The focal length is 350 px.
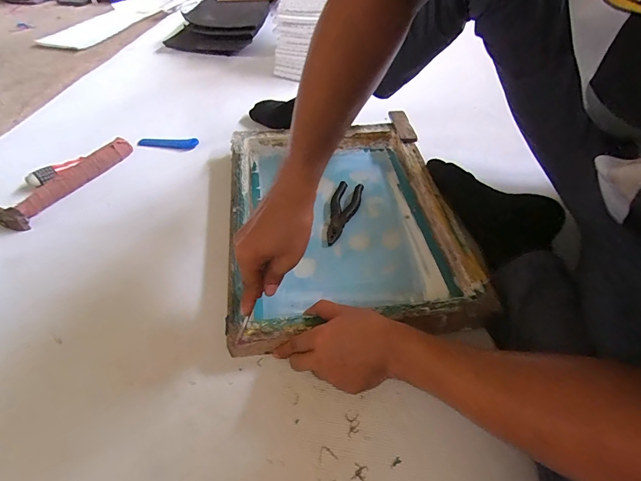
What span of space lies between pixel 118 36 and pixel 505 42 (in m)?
1.273

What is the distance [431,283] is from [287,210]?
0.279 m

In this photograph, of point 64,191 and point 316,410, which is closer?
point 316,410

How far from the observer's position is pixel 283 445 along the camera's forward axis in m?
0.376

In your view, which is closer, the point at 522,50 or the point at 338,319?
the point at 338,319

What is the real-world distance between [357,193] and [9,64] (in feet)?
3.849

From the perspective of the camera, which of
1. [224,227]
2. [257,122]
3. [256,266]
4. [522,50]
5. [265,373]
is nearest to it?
[256,266]

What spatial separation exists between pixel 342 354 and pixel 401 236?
10.44 inches

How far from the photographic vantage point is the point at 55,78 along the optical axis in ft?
3.300

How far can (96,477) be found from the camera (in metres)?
0.346

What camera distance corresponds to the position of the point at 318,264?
53.3 cm

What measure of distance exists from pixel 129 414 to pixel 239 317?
0.516 ft

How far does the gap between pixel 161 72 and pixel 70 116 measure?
0.285m

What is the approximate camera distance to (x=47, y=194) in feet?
2.012

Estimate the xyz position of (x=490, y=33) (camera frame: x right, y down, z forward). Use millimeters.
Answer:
(240, -292, 494)

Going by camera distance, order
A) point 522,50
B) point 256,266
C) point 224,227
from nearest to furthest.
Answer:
point 256,266, point 522,50, point 224,227

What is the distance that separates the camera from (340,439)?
381mm

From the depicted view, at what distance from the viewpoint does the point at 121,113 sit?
2.709ft

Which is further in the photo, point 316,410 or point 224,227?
point 224,227

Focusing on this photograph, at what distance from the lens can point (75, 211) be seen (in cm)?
61.2

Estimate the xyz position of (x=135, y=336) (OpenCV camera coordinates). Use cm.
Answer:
(-24.7, 12.9, 46.9)

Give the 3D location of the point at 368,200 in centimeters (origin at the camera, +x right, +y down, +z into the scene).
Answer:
(8.6, -7.1, 62.5)

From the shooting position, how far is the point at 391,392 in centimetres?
41.3
